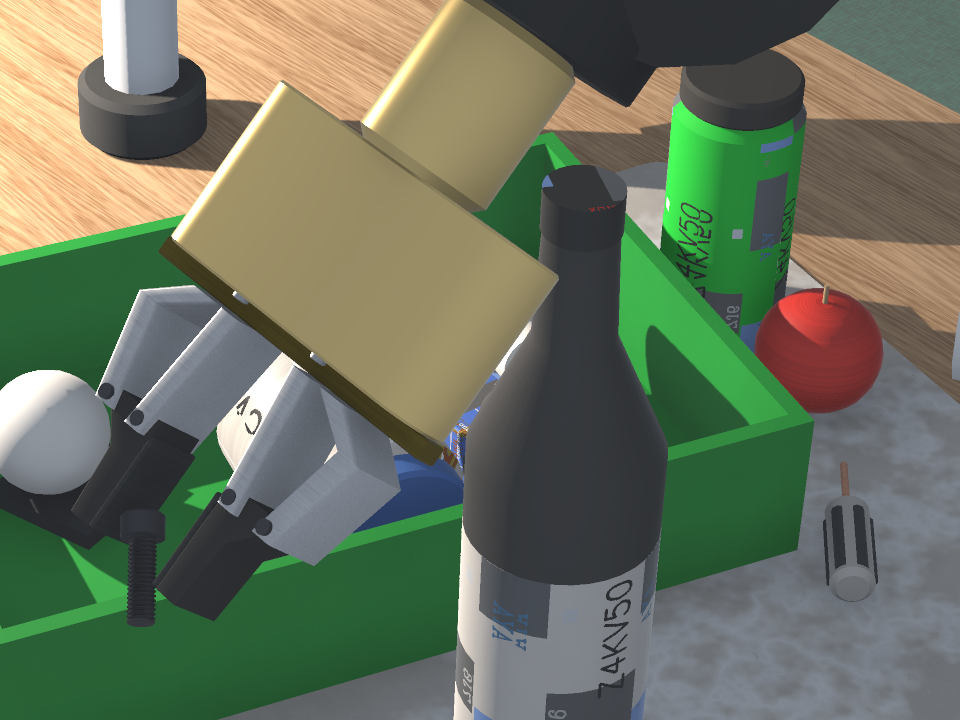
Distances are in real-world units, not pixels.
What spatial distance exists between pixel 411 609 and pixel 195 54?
0.533 m

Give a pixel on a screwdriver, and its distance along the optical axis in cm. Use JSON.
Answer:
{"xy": [849, 545], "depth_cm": 129.9}

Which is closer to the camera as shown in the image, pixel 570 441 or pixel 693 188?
pixel 570 441

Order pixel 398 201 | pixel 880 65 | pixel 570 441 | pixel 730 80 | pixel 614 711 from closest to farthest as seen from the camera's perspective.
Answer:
1. pixel 398 201
2. pixel 570 441
3. pixel 614 711
4. pixel 730 80
5. pixel 880 65

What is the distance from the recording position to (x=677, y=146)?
1.385 meters

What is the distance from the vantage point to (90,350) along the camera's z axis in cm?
140.8

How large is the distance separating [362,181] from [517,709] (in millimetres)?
387

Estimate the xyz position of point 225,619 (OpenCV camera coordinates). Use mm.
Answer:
(-105, 107, 1194)

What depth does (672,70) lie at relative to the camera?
1.675m

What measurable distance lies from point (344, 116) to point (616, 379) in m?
0.604

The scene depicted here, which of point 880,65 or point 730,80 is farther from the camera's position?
point 880,65

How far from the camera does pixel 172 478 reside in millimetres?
804

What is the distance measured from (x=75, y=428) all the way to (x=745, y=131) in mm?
343

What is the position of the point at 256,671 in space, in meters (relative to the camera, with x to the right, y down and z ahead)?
(-0.094, 0.131, 1.219)

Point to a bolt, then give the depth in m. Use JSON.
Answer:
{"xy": [142, 560], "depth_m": 0.789}

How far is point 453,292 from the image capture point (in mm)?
751

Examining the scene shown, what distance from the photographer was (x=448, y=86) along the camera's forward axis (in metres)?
0.765

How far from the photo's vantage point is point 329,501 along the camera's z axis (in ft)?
2.483

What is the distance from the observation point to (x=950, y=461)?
138.6cm
